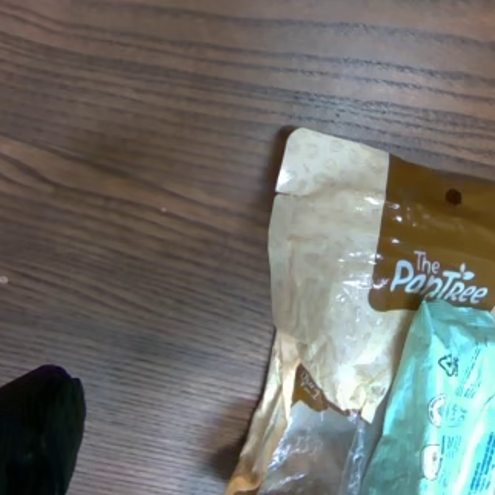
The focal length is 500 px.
> In the picture, is moving to the cream-and-brown snack bag near (397,232) from the centre a move away from or towards the right edge?
Towards
> If you push the teal packet near (468,377) sideways from its right side, as seen from the camera, does it move toward the gripper or away from the gripper?
Toward the gripper
